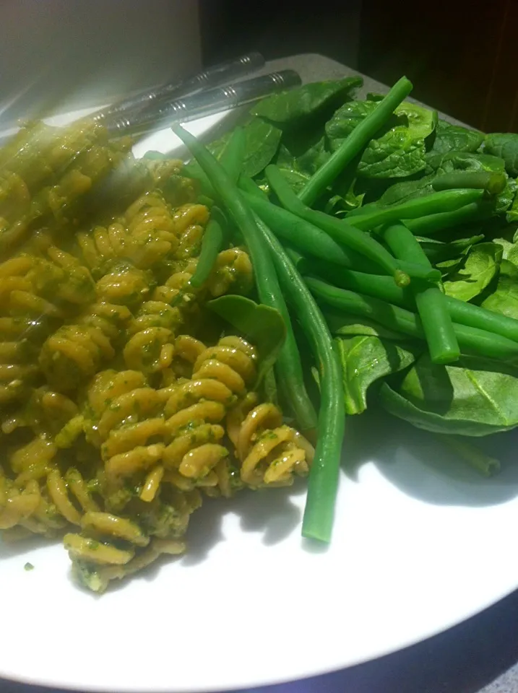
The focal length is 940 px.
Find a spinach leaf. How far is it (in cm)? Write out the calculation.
Location: (305, 100)
Opposite edges: (255, 115), (362, 83)
Span in pixels = √((362 − 255)² + (115 − 83)²) = 112 px
True span ≈ 4.1 cm
Depth = focal length × true span / span in pixels = 940 × 4.1 / 112 = 34.4 cm
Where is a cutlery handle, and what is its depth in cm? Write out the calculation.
Location: (205, 103)
Opposite edges: (108, 131), (299, 77)
Span in pixels = √((299 − 108)² + (131 − 77)²) = 198 px
True span ≈ 7.8 cm
Depth = focal length × true span / span in pixels = 940 × 7.8 / 198 = 37.0 cm
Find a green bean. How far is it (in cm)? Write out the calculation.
Location: (327, 393)
Opposite edges: (260, 221), (329, 538)
Span in pixels = √((329 − 260)² + (538 − 221)²) = 324 px
True span ≈ 8.8 cm
Depth = focal length × true span / span in pixels = 940 × 8.8 / 324 = 25.5 cm
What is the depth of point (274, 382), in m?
0.26
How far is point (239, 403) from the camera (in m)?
0.25
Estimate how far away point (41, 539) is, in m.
0.25
